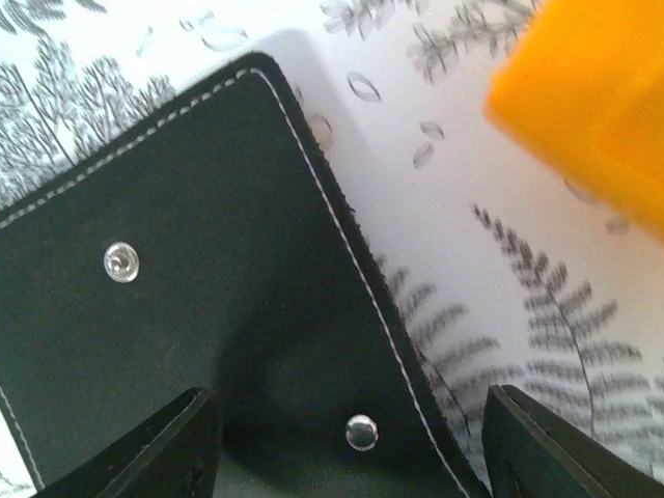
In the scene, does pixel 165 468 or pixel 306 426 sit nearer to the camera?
pixel 165 468

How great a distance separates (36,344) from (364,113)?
96mm

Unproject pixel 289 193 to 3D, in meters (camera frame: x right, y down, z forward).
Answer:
(-0.009, -0.012, 0.094)

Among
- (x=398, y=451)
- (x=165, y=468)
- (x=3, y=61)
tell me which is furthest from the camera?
(x=3, y=61)

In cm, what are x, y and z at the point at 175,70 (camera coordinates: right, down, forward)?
(-3.7, -4.3, 10.8)

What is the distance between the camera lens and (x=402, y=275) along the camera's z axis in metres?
0.097

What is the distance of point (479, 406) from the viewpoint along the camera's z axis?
3.74 inches

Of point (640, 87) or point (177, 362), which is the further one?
point (177, 362)

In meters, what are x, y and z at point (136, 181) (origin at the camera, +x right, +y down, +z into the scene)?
(-0.044, -0.015, 0.102)

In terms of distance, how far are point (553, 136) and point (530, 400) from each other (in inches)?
2.01

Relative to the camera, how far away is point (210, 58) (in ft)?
0.345

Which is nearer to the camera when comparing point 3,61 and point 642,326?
point 642,326

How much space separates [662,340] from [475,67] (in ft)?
0.218

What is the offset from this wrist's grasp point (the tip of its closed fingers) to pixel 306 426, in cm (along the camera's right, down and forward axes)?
(-1.1, 0.4, 0.1)

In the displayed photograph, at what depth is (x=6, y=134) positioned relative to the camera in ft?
0.399

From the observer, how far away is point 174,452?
76mm

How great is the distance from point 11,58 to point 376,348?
12.0 centimetres

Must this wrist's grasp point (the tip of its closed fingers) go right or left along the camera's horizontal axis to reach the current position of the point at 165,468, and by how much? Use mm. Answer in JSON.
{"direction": "left", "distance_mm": 32}

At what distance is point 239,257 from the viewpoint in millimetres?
97

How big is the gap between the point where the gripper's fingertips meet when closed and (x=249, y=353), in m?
0.026

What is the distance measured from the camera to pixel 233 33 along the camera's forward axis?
103 millimetres

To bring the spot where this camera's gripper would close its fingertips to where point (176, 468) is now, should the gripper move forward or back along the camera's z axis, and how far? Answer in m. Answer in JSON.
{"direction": "back", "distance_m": 0.017}

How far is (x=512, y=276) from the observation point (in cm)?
9.2

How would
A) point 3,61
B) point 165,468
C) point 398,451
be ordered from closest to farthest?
point 165,468
point 398,451
point 3,61

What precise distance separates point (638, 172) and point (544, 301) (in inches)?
1.20

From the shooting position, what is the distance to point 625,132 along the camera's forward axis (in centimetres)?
8.3
